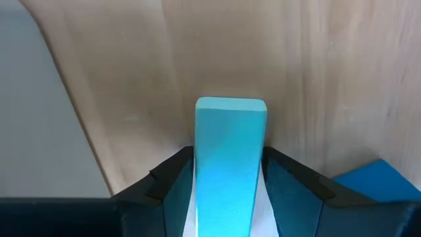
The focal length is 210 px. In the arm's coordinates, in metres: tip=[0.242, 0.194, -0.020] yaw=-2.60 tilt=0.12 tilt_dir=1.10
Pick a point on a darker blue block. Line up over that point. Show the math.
Darker blue block: pixel (368, 183)
Where the gripper would land: (232, 157)
Offset right in the image ≈ 0.064 m
Offset up in the image ≈ -0.005 m
Image right, in the arm's axes = (cos(yaw), sin(yaw)) = (cos(-2.60), sin(-2.60)) = (-0.857, -0.516)
Image up, in the arm's axes = (-sin(yaw), cos(yaw)) = (0.516, -0.857)
Move = offset right · image right + offset up · image up = 0.064 · (-0.857, -0.516) + (-0.005) · (0.516, -0.857) = (-0.057, -0.029) m
Target = tip + move = (0.242, 0.194) + (-0.057, -0.029) = (0.185, 0.165) m
Distance to move = √((-0.057)² + (-0.029)²) = 0.064 m
Lined up already (within 0.02 m)? 0.064 ≥ 0.02, so no
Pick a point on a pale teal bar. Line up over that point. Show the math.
Pale teal bar: pixel (229, 164)
Where the gripper would land: (232, 157)
Offset right in the image ≈ -0.001 m
Offset up in the image ≈ 0.005 m (measured parallel to the ground, though from here the point appears below the landing spot)
Image right, in the arm's axes = (cos(yaw), sin(yaw)) = (cos(-2.60), sin(-2.60)) = (-0.857, -0.516)
Image up, in the arm's axes = (-sin(yaw), cos(yaw)) = (0.516, -0.857)
Move = offset right · image right + offset up · image up = -0.001 · (-0.857, -0.516) + 0.005 · (0.516, -0.857) = (0.003, -0.004) m
Target = tip + move = (0.242, 0.194) + (0.003, -0.004) = (0.245, 0.190) m
Distance to move = √(0.003² + (-0.004)²) = 0.005 m
Lined up already (within 0.02 m)? 0.005 < 0.02, so yes
